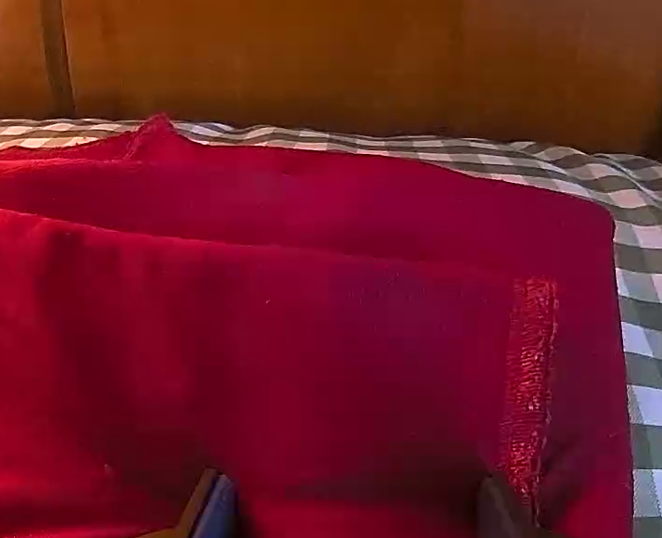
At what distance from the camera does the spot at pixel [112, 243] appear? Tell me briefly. Approximately 127 mm.
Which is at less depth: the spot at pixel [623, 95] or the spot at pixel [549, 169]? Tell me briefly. The spot at pixel [549, 169].
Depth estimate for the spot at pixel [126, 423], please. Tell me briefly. Depth: 108 mm.
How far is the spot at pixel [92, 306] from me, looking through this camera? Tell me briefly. 118 mm.
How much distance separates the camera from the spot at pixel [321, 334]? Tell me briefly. About 115 mm.
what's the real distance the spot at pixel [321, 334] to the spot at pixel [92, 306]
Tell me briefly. Best guess: 51 mm.
